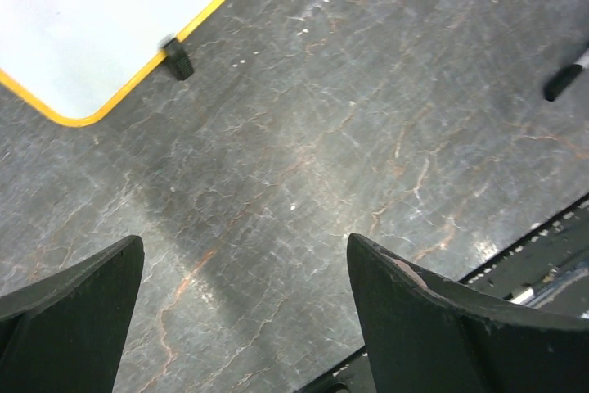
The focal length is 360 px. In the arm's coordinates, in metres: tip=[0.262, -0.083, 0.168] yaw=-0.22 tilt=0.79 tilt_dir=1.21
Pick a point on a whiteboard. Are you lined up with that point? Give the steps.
Whiteboard: pixel (58, 50)
Spot straight below the gripper: (219, 201)
Gap right in the image ≈ -0.107 m
Gap up in the image ≈ 0.107 m
Image right, in the arm's axes = (cos(yaw), sin(yaw)) = (cos(-0.22), sin(-0.22)) = (0.976, -0.218)
Image up, in the arm's axes = (-sin(yaw), cos(yaw)) = (0.218, 0.976)
Move = gap right * image right + gap up * image up = -0.107 * (0.976, -0.218) + 0.107 * (0.218, 0.976) = (-0.081, 0.128) m
Target = tip + move = (0.262, -0.083) + (-0.081, 0.128) = (0.181, 0.045) m
Length of the move = sqrt((-0.081)^2 + 0.128^2) = 0.151 m
Lined up (within 0.02 m)? 0.151 >= 0.02, so no
